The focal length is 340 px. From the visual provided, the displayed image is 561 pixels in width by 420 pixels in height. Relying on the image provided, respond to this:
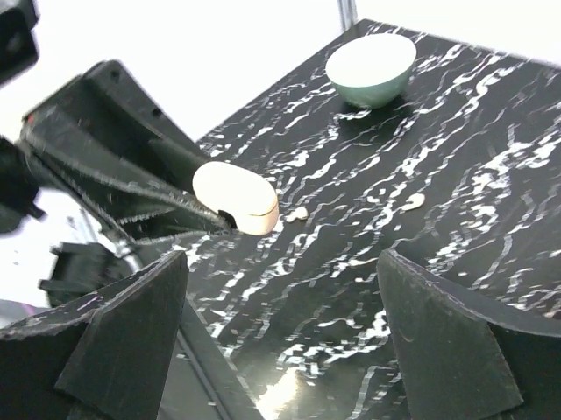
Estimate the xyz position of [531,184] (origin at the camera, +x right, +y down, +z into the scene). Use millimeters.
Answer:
(338, -40, 463)

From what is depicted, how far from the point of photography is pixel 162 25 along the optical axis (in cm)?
62.3

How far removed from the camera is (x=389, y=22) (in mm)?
788

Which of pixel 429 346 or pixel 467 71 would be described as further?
pixel 467 71

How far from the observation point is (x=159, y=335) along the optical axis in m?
0.116

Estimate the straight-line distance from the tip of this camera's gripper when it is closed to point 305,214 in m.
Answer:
0.393

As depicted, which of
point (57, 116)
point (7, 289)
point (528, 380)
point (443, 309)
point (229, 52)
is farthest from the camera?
point (229, 52)

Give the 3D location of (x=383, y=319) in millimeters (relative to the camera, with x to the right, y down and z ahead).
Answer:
(121, 129, 417)

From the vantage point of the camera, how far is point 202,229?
219 mm

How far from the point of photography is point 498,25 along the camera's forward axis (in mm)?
606

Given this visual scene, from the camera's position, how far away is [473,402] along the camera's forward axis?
2.89 inches

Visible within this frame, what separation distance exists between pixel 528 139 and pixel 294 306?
42.3 cm

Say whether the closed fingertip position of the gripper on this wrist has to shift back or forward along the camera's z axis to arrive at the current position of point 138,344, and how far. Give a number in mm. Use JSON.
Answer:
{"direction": "back", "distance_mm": 50}

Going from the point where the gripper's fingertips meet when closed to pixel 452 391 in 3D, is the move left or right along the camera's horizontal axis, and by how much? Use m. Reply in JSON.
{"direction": "right", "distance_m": 0.042}

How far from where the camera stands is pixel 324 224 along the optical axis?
0.522 meters

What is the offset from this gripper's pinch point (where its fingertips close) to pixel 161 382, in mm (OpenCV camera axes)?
(-40, 39, -32)

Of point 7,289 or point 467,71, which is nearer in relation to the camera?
point 7,289

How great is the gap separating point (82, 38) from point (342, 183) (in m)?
0.494

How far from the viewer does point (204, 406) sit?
0.418 meters

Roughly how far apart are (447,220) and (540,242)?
0.108 meters

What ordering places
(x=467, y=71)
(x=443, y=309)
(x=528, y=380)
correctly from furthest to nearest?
1. (x=467, y=71)
2. (x=443, y=309)
3. (x=528, y=380)

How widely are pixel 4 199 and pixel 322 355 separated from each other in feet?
1.164

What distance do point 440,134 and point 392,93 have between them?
4.33 inches

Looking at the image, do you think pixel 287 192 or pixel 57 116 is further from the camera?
pixel 287 192

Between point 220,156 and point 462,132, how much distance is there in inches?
17.24

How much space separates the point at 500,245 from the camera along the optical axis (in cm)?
42.7

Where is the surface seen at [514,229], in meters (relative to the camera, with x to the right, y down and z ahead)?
(0.295, 0.020, 0.434)
